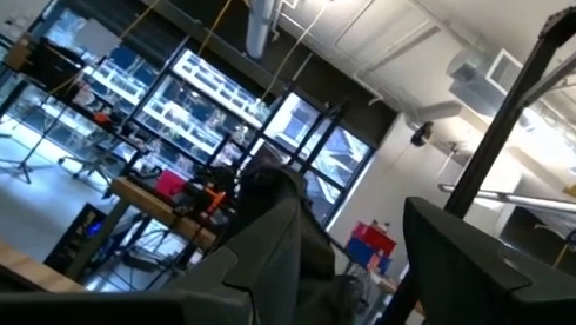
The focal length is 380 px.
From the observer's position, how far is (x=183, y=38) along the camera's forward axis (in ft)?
13.686

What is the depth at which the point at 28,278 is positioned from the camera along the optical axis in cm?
70.5

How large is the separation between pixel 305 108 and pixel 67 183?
2.624 meters

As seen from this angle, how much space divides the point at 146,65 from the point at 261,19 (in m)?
1.474

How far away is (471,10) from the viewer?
2.661 metres

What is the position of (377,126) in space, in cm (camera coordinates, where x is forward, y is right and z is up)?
(496.2, 119.8, 47.5)

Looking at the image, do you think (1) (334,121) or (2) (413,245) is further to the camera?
(1) (334,121)

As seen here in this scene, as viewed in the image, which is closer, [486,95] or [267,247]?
[267,247]

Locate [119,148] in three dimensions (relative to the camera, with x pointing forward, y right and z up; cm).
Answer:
(377.4, -160.8, 13.3)

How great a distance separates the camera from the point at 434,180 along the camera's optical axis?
4993 mm

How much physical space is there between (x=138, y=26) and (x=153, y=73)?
1.688ft

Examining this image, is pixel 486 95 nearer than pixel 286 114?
Yes

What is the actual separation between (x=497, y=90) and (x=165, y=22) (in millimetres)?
3366

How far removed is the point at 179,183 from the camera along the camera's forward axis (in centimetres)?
204.4

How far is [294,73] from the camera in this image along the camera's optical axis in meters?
4.641

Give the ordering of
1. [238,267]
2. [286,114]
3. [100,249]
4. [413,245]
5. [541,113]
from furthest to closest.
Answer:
[286,114] → [541,113] → [100,249] → [413,245] → [238,267]

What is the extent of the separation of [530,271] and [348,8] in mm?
3792

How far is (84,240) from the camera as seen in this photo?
217.9 cm

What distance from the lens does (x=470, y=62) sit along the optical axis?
2952mm

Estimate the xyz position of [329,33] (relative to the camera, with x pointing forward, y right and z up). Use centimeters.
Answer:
(412.8, 46.6, 142.0)

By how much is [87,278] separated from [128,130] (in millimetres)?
1859

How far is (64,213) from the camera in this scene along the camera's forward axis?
278.1cm

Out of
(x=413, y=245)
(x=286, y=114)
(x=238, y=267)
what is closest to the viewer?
(x=238, y=267)
